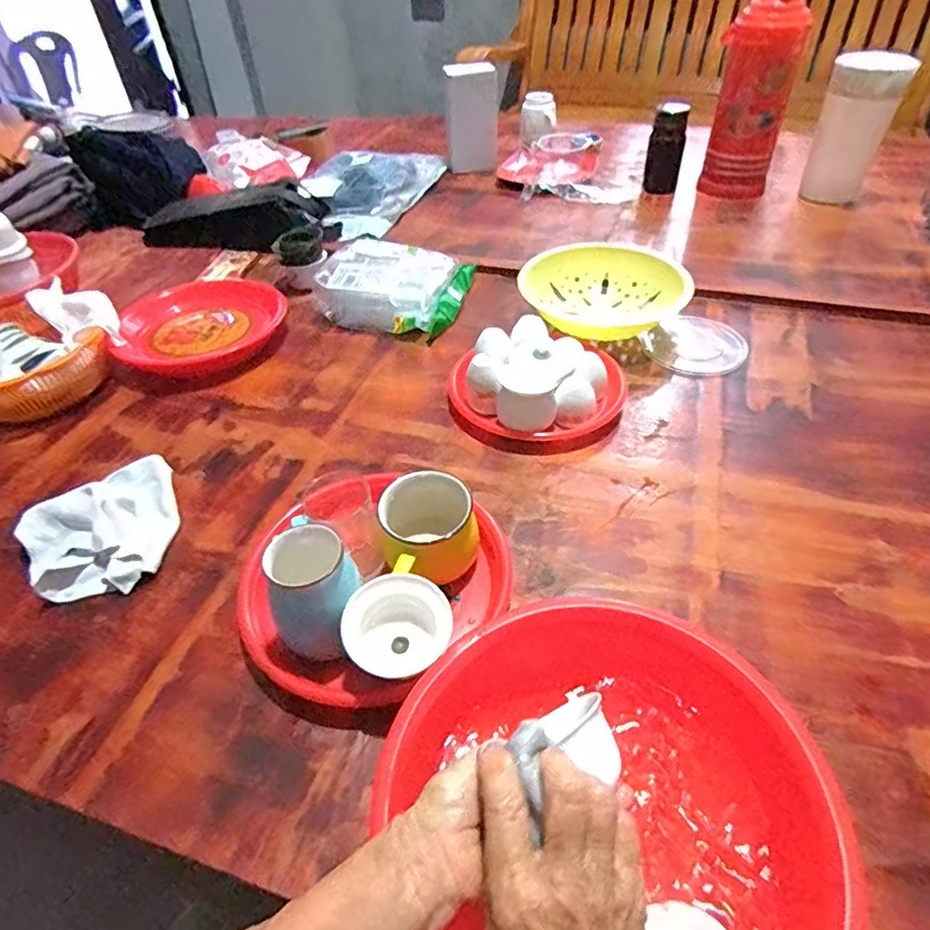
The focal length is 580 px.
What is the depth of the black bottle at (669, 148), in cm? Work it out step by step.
Edge pixels: (674, 100), (657, 195)
Real span ~ 19.4 cm
Apparent span = sqrt((674 - 657)**2 + (195 - 100)**2) = 97 px
Distance = focal length * real span / apparent span = 580 * 19.4 / 97 = 116.0 cm
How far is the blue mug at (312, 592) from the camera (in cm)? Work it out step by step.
Edge pixels: (311, 523), (311, 660)
Real span ~ 11.9 cm
Apparent span = 660 - 523 = 137 px
Distance = focal length * real span / apparent span = 580 * 11.9 / 137 = 50.4 cm
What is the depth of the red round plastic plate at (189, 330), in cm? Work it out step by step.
Edge pixels: (109, 340), (278, 329)
Real span ~ 26.1 cm
Apparent span = sqrt((278 - 109)**2 + (340 - 329)**2) = 169 px
Distance = focal length * real span / apparent span = 580 * 26.1 / 169 = 89.6 cm
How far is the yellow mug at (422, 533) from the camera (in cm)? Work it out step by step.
Edge pixels: (438, 471), (438, 586)
Real span ~ 11.2 cm
Apparent span = 586 - 471 = 115 px
Distance = focal length * real span / apparent span = 580 * 11.2 / 115 = 56.5 cm
